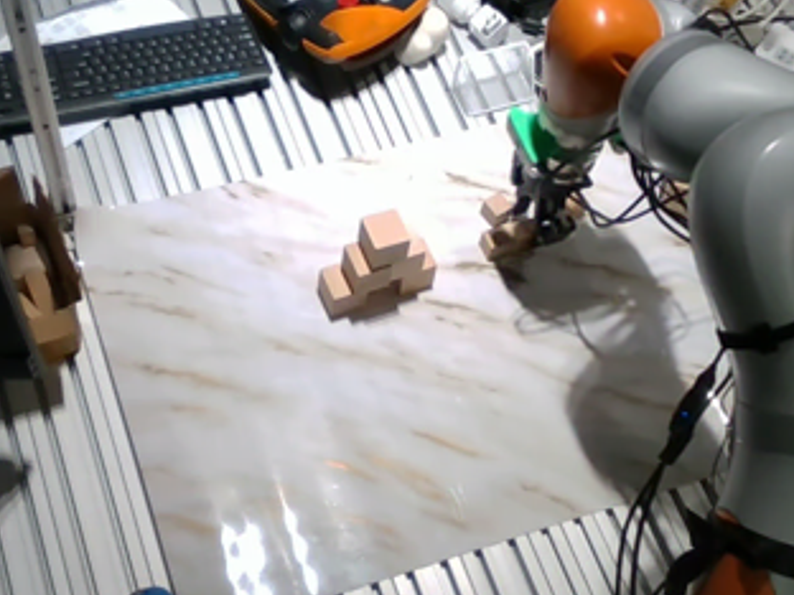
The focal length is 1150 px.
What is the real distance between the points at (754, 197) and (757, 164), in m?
0.025
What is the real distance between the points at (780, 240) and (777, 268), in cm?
2.2
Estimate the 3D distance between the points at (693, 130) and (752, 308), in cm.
20.8
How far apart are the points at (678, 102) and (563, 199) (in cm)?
43.3
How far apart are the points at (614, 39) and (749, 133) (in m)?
0.323
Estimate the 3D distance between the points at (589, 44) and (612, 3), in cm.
4.9
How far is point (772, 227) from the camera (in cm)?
89.1
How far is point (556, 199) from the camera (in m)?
1.477
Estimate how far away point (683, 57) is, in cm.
107.0
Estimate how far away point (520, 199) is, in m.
1.586
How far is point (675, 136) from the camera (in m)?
1.057
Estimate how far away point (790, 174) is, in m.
0.884
